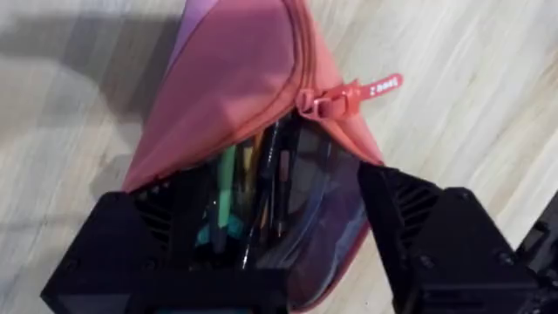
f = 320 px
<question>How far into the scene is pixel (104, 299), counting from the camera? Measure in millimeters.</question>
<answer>Looks like 97 millimeters.</answer>
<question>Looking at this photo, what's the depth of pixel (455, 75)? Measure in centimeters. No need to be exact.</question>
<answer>About 30 centimeters.</answer>
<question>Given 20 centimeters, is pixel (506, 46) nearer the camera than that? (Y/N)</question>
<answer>N.</answer>
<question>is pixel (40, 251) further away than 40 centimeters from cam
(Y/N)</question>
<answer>N.</answer>
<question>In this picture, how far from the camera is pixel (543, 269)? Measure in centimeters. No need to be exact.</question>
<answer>The depth is 246 centimeters.</answer>
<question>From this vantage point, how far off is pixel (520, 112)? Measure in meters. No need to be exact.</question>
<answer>The camera is 0.35 meters from pixel (520, 112).</answer>
